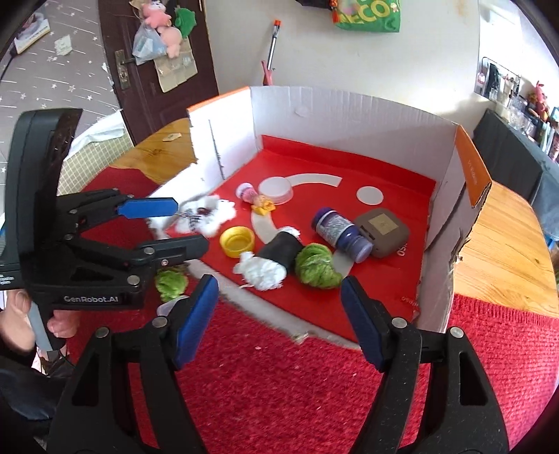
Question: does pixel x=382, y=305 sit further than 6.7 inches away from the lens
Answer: No.

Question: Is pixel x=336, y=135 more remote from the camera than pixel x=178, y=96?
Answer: No.

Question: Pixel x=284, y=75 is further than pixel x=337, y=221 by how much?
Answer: 42.5 inches.

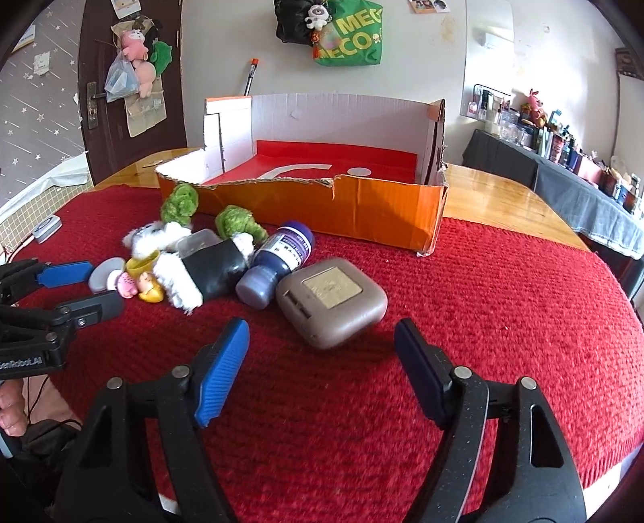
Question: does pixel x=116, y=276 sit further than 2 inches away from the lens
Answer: Yes.

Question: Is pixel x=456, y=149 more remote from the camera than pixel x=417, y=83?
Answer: Yes.

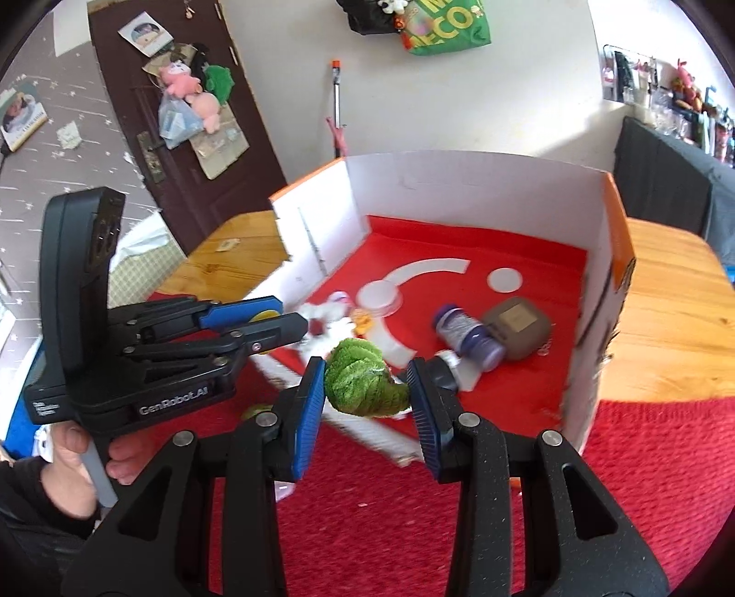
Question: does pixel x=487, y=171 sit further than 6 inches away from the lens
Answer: Yes.

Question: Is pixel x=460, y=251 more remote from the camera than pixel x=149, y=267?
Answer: No.

